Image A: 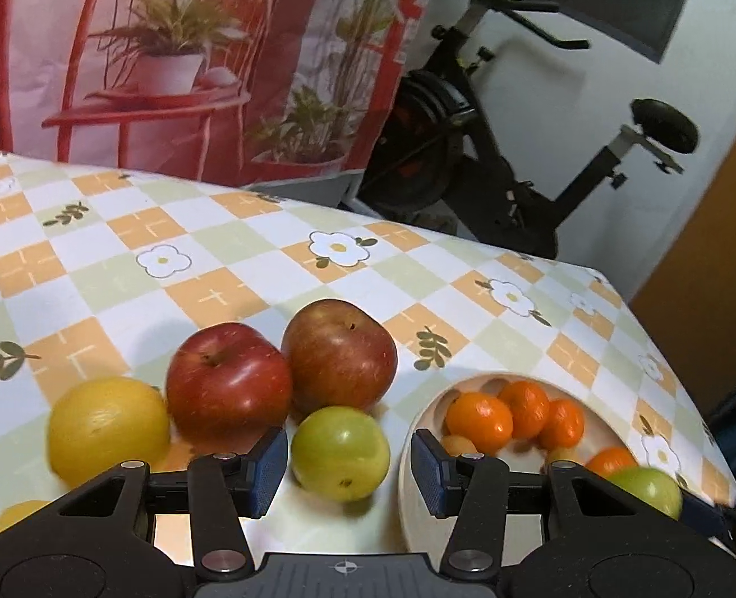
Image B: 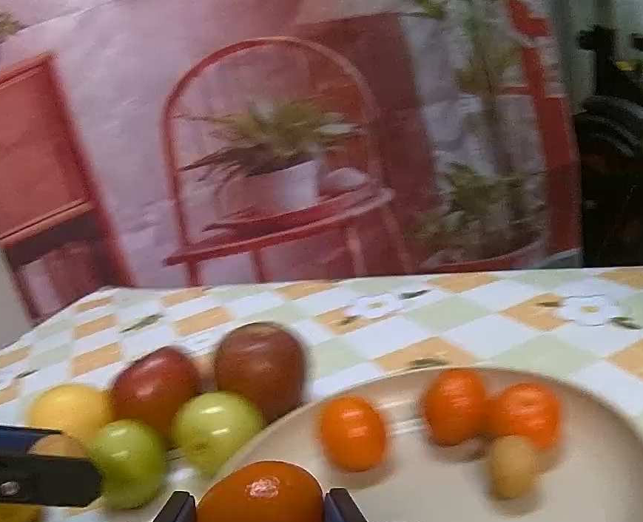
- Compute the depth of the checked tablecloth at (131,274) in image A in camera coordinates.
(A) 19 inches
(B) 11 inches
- (B) 11 inches
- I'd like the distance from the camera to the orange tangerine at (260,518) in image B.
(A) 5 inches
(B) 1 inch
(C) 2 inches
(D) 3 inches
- (A) 5 inches
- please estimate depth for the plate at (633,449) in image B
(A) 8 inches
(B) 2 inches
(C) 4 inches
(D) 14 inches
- (A) 8 inches
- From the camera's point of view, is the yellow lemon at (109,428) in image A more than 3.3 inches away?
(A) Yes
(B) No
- (A) Yes
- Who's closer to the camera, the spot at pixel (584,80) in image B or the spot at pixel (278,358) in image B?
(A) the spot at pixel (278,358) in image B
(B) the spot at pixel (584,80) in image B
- (A) the spot at pixel (278,358) in image B
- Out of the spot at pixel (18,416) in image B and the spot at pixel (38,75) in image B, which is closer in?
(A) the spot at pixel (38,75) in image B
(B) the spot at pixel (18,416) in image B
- (B) the spot at pixel (18,416) in image B
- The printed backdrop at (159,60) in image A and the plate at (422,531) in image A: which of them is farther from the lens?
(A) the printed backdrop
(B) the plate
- (A) the printed backdrop
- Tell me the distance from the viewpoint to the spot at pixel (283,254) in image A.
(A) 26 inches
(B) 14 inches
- (B) 14 inches
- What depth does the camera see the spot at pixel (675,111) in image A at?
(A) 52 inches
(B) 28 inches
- (B) 28 inches
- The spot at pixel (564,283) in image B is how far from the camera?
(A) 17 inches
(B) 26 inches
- (A) 17 inches
